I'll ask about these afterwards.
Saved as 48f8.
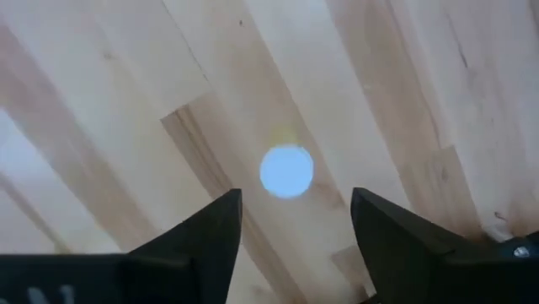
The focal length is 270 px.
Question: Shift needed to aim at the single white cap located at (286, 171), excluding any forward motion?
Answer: left by 0.4 centimetres; up by 0.1 centimetres

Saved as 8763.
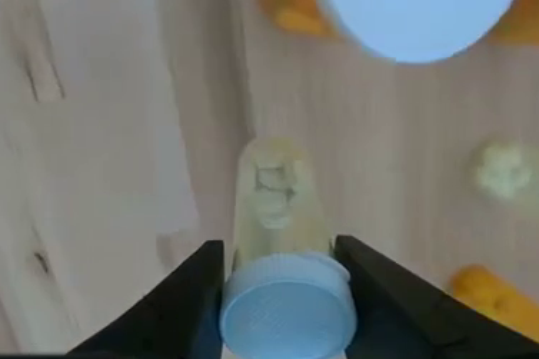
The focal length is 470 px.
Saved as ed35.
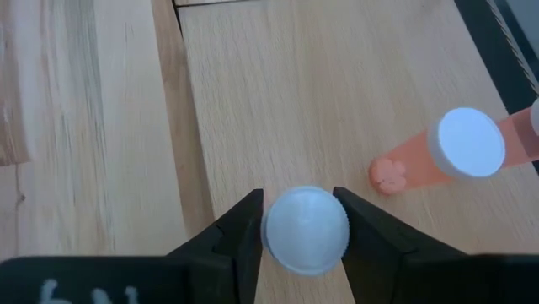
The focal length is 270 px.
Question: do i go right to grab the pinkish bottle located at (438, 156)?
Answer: yes

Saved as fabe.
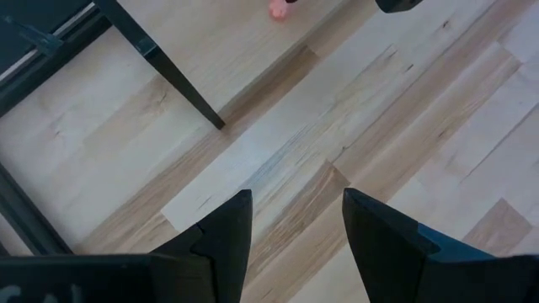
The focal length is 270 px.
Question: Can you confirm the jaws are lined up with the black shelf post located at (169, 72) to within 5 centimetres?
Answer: no

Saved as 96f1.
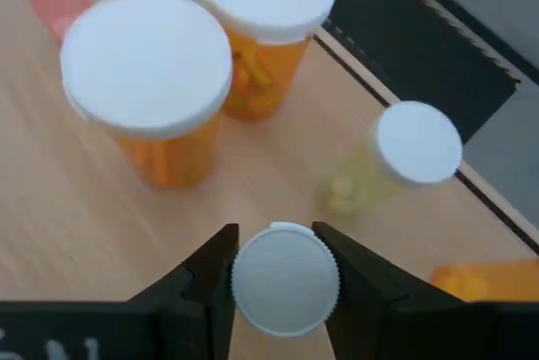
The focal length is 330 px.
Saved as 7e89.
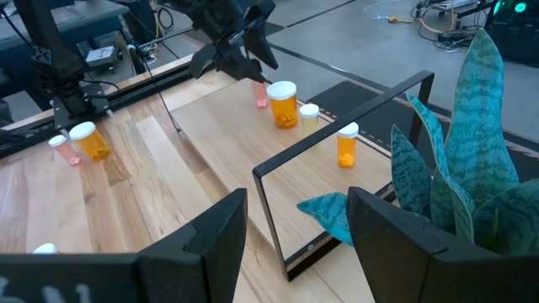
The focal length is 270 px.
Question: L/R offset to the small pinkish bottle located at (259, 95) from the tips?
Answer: left by 3.7 centimetres

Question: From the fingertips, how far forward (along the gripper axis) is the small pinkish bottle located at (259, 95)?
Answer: 40.9 centimetres

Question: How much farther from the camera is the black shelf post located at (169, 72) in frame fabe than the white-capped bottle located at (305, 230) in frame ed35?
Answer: 10.8 centimetres

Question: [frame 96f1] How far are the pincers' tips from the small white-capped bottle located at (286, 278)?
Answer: 2.8 centimetres

